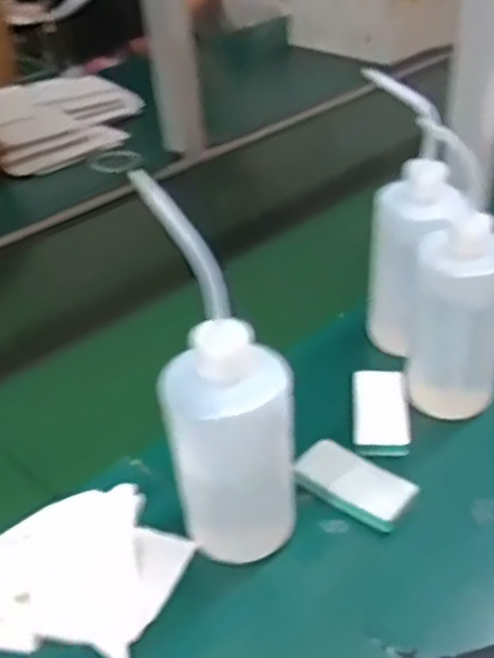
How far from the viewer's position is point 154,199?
15.40 inches

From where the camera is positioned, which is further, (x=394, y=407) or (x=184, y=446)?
(x=394, y=407)

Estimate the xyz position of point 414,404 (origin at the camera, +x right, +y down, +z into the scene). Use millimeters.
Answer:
(145, 64, 606)

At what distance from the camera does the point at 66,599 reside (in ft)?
1.52

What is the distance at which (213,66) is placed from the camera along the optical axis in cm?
173.2

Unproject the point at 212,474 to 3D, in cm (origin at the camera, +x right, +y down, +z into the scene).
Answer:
(-2.2, 9.2, 45.0)

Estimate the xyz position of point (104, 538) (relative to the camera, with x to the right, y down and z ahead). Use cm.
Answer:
(-9.9, 14.6, 49.6)

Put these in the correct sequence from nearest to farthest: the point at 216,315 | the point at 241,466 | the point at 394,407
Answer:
the point at 216,315 → the point at 241,466 → the point at 394,407

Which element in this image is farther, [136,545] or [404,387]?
[404,387]

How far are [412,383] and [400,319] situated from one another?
0.06m

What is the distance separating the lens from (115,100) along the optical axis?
1.24 metres

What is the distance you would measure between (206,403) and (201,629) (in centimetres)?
15.2

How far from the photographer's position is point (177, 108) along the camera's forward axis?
1.04 meters

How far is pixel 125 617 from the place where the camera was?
451 millimetres

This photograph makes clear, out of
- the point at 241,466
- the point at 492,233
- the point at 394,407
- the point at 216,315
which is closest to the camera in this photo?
the point at 216,315

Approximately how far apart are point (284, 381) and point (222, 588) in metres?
0.16

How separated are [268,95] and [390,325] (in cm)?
118.6

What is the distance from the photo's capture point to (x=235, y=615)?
45.9cm

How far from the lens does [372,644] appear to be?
0.43m

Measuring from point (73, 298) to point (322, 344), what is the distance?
51.2cm

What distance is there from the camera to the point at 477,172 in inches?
19.34

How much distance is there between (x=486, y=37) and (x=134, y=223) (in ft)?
1.87
